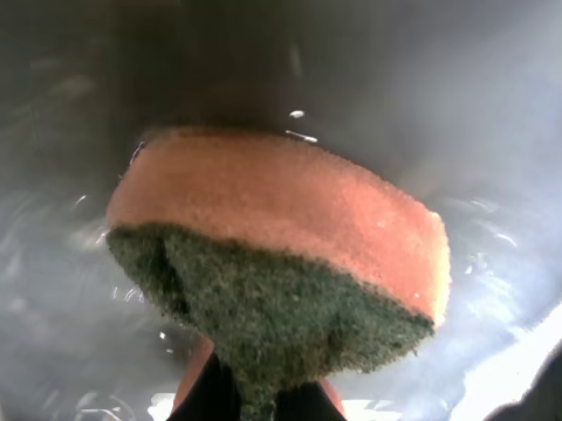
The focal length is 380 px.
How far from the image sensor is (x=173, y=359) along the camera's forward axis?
0.350ft

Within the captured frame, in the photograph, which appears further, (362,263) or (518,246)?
(518,246)

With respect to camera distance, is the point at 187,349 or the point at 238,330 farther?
the point at 187,349

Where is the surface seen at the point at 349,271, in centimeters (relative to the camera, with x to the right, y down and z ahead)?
(1.1, 1.0, 6.1)

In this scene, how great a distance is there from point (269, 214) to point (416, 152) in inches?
1.21

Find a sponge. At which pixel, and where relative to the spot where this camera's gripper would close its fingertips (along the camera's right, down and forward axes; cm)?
(279, 222), offset (0.7, -3.2, -3.4)

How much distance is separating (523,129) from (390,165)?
0.023 metres

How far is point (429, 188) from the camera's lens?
7.6cm

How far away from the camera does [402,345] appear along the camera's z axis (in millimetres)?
69

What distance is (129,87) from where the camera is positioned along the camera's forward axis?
0.064 m

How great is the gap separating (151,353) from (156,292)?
0.147ft

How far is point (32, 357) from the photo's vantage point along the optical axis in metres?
0.106

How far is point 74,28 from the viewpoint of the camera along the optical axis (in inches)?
2.26

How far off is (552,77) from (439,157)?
0.020 meters

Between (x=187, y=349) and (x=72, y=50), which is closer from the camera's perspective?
(x=72, y=50)

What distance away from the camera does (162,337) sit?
0.334ft

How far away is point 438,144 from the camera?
71mm

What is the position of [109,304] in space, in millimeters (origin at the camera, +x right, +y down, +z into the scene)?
(-44, 24, 95)
